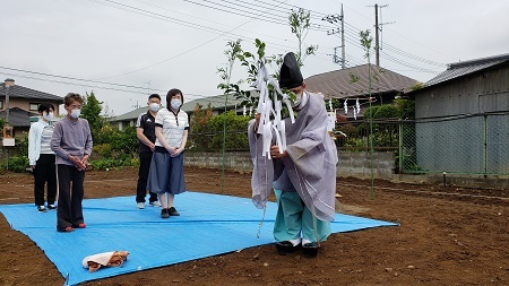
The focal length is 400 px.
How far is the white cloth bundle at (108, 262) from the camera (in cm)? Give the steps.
Edge pixels: (82, 265), (129, 254)
Physical size ≈ 32.8 cm
Size in the image = √((129 − 82)² + (265 − 254)²) = 48 px
Depth = focal length × physical size ÷ size in the image = 400 × 32.8 ÷ 48 = 273.3 cm
